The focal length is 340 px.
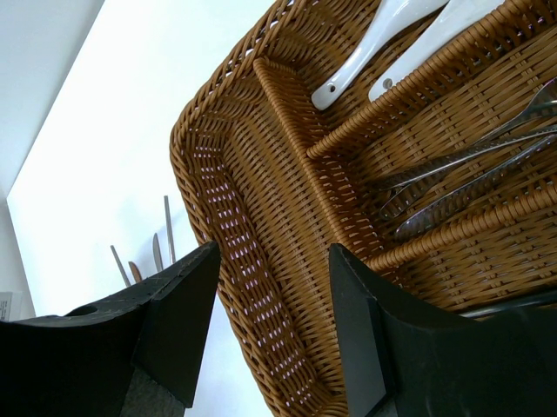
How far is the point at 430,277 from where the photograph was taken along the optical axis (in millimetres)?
240

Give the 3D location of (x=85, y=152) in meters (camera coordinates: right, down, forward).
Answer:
(-0.326, -0.087, 0.550)

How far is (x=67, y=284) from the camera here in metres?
0.632

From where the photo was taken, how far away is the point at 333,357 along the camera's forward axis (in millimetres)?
290

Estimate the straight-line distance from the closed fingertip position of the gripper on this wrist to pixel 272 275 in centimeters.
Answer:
17.7

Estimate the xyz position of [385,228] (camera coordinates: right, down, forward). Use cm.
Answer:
(7.4, 1.6, 25.4)

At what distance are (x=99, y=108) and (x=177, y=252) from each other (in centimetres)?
27.0

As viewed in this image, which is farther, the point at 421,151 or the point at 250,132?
the point at 250,132

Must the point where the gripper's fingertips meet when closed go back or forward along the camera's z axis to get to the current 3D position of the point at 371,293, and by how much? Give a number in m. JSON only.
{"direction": "back", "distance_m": 0.061}

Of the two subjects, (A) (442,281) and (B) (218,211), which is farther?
(B) (218,211)

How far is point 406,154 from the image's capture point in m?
0.243

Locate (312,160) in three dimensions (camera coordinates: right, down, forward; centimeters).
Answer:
(1.8, -3.1, 23.1)

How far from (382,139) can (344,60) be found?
7.1 cm

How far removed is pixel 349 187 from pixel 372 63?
0.307 ft

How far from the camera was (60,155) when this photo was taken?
2.004 ft

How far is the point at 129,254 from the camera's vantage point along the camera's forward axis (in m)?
0.491

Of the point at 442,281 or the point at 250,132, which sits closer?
the point at 442,281

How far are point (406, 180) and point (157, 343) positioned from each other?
0.200 metres

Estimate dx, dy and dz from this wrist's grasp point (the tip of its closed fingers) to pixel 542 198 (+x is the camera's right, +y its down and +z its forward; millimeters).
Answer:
(124, -23, 6)

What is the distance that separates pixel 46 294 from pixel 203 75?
61.8cm

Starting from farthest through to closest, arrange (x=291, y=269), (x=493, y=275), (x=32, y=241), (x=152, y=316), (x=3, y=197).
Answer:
(x=3, y=197) → (x=32, y=241) → (x=291, y=269) → (x=493, y=275) → (x=152, y=316)

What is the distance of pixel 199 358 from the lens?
11.8 centimetres

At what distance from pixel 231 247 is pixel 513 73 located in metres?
0.241

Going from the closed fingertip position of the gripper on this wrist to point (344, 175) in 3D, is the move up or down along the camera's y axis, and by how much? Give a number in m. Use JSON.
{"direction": "up", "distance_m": 0.043}

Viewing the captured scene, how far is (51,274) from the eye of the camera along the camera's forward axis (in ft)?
2.221

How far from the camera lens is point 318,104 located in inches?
10.82

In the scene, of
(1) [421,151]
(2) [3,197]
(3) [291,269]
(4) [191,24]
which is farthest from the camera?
(2) [3,197]
